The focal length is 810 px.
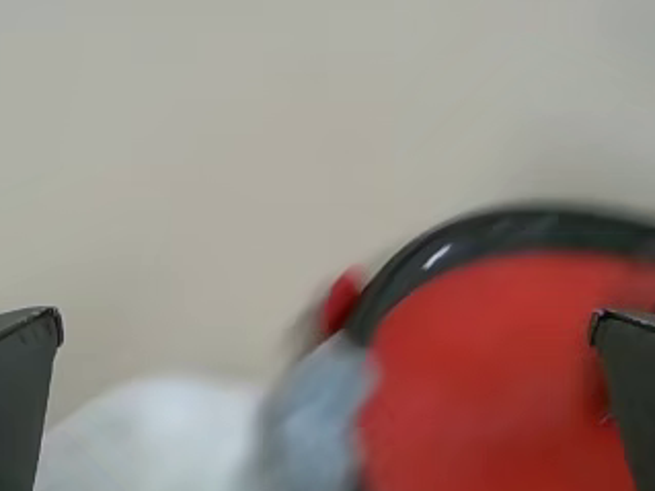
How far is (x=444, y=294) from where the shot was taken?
0.853 ft

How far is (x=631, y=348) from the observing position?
0.100 m

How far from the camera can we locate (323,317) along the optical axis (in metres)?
0.259

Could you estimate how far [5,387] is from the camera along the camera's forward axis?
0.080m

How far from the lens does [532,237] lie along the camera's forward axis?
28.1 cm
